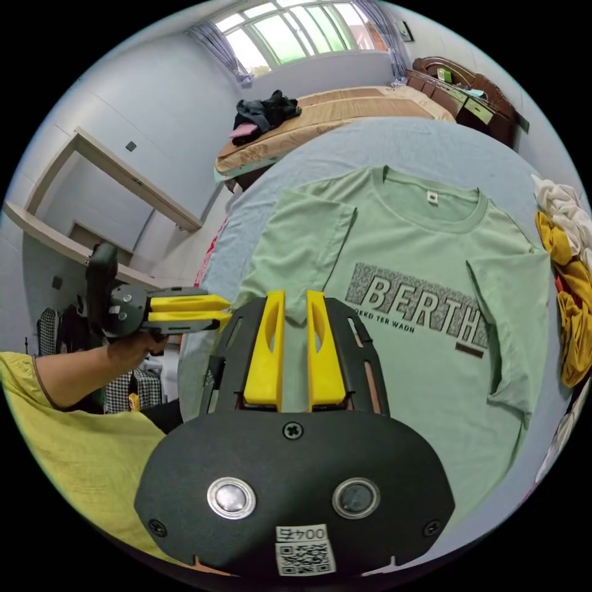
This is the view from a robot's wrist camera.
Give me the direct distance from the spot at <303, 226> to the spot at <397, 229>.
Options: 6cm | 18cm | 32cm | 10cm
-> 18cm
Report the point-to-point distance between the spot at <163, 396> and the spot at <412, 362>.
Options: 91cm | 158cm
-> 158cm
Is the spot at <397, 229> nearer to the camera than the spot at <303, 226>, or the other way round?
Options: the spot at <303, 226> | the spot at <397, 229>
-> the spot at <397, 229>
How far does the spot at <163, 396> lie from the point of view of this shot?
Options: 97cm | 45cm
-> 97cm
How far away from the viewer does the spot at <268, 274> sit?
Options: 64cm | 32cm
-> 32cm
How long would a straight line from the spot at <404, 238> to the spot at <189, 197> be?
Options: 137cm | 296cm
-> 296cm
closer to camera: the spot at <412, 362> or the spot at <189, 197>?
Options: the spot at <412, 362> | the spot at <189, 197>
-> the spot at <412, 362>
Say the depth of the spot at <404, 238>.
Options: 25cm | 3cm | 12cm | 6cm
-> 25cm
